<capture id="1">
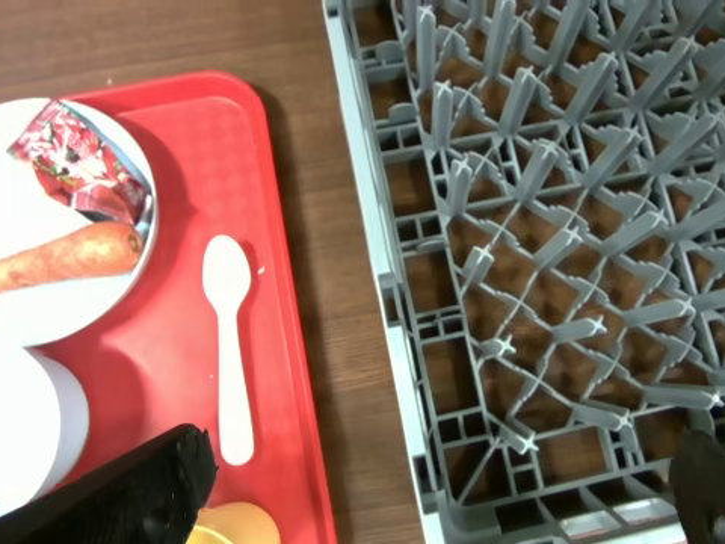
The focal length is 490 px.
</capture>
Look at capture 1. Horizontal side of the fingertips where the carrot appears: left
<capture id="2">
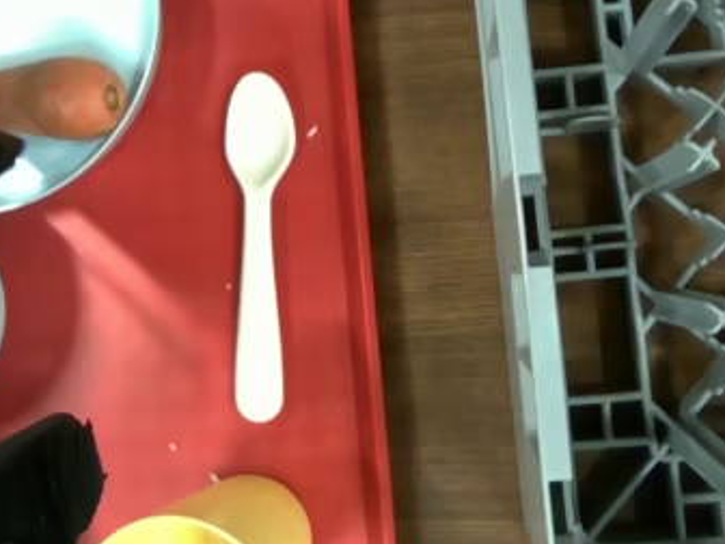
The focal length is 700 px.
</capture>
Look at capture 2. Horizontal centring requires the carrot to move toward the right.
